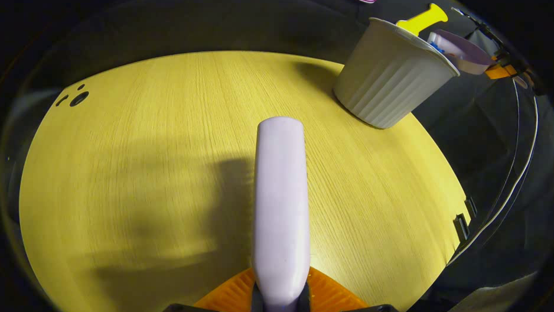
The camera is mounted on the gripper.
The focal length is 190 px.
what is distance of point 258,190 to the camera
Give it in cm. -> Its depth is about 12.7 cm.
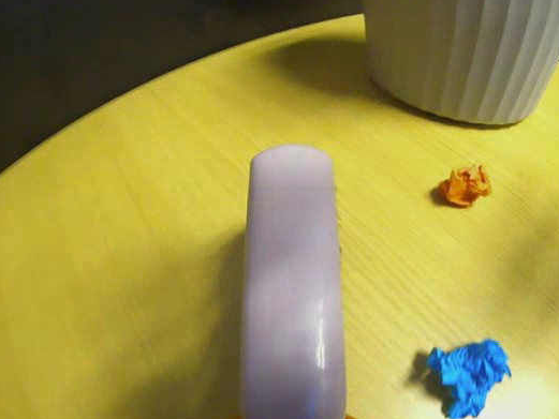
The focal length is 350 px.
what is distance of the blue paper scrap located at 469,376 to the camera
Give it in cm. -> Its depth is about 12.8 cm.
